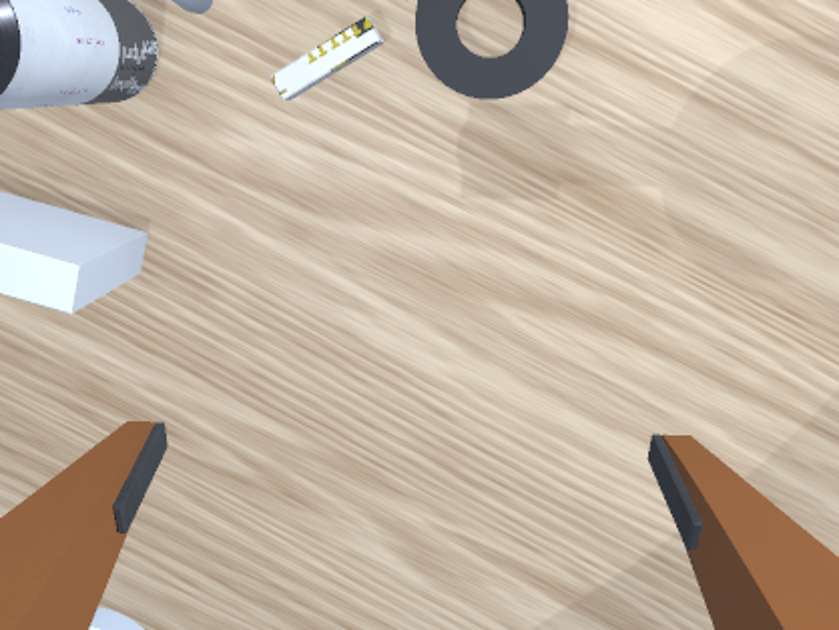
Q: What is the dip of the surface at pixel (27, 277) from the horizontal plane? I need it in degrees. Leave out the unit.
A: 0
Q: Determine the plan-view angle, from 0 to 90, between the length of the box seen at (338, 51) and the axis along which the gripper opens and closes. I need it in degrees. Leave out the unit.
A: 31
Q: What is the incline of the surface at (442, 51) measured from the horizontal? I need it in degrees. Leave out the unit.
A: 0
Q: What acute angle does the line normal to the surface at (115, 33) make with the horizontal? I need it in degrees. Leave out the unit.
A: 0
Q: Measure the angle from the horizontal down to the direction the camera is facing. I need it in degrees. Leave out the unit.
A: 73
